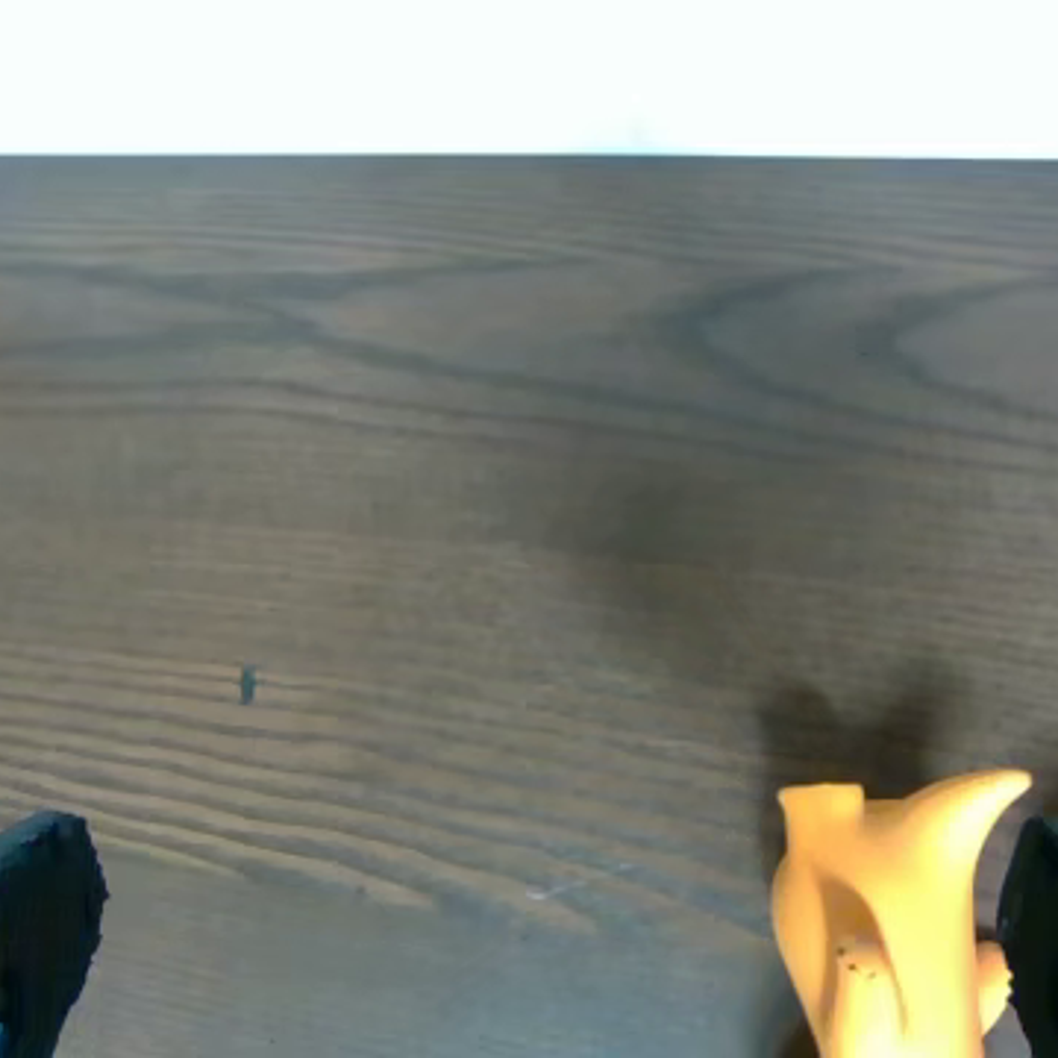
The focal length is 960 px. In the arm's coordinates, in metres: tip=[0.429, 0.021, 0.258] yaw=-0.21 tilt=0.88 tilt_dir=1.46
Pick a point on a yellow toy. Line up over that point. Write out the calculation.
Yellow toy: pixel (900, 985)
Where the gripper would land: (620, 930)
Gap right in the picture ≈ 0.077 m
Gap up in the picture ≈ -0.015 m
Picture right, in the arm's axes = (cos(yaw), sin(yaw)) = (cos(-0.21), sin(-0.21)) = (0.978, -0.208)
Picture up, in the arm's axes = (-sin(yaw), cos(yaw)) = (0.208, 0.978)
Move = gap right × picture right + gap up × picture up = 0.077 × (0.978, -0.208) + (-0.015) × (0.208, 0.978) = (0.072, -0.031) m
Goal = tip + move = (0.429, 0.021) + (0.072, -0.031) = (0.501, -0.010) m
Distance to move = √(0.072² + (-0.031)²) = 0.078 m
Lined up already (within 0.02 m)? 0.078 ≥ 0.02, so no
